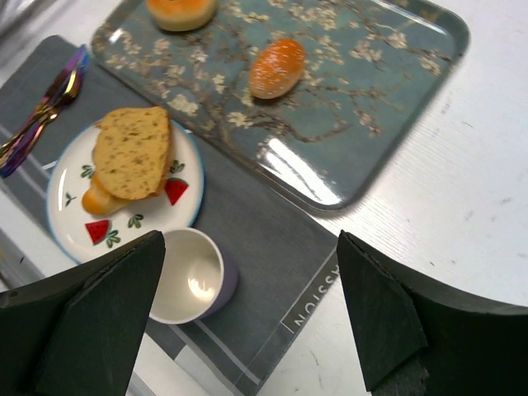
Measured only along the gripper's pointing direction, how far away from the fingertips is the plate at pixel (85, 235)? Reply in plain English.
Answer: Only counting the approach direction, the plate at pixel (85, 235) is forward of the fingertip plane by 5.4 inches.
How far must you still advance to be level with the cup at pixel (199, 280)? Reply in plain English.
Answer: The forward distance from the fingertips along the gripper's pointing direction to the cup at pixel (199, 280) is 3.2 inches.
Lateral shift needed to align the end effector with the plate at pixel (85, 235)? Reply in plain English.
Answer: For the fingers to line up with the plate at pixel (85, 235), the hand should shift 8.5 inches left.
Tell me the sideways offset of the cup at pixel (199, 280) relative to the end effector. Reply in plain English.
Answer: In the left-right direction, the cup at pixel (199, 280) is displaced from the claw by 2.7 inches left.
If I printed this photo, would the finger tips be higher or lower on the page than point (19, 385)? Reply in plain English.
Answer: In the photo, the finger tips appear higher than point (19, 385).
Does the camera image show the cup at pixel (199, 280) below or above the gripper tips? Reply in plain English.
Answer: The cup at pixel (199, 280) appears below the gripper tips in the camera image.
